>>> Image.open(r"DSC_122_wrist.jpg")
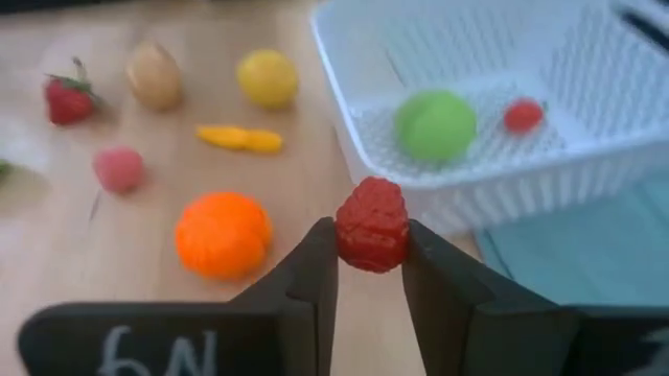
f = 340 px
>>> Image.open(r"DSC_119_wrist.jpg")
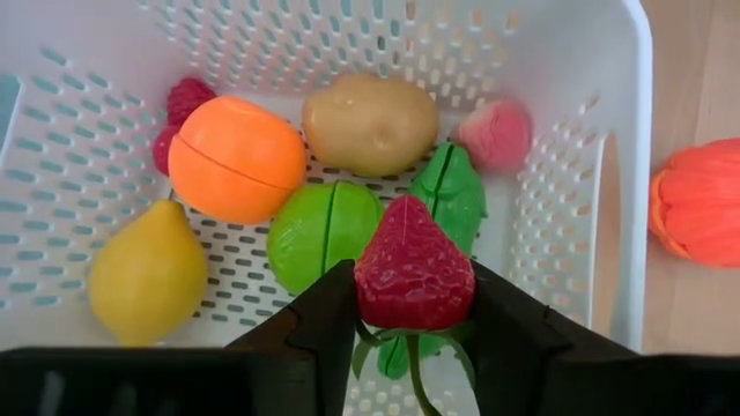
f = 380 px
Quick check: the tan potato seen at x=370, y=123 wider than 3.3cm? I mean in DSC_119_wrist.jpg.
Yep
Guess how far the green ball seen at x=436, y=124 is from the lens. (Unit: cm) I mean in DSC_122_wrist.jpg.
Approximately 21.4cm.
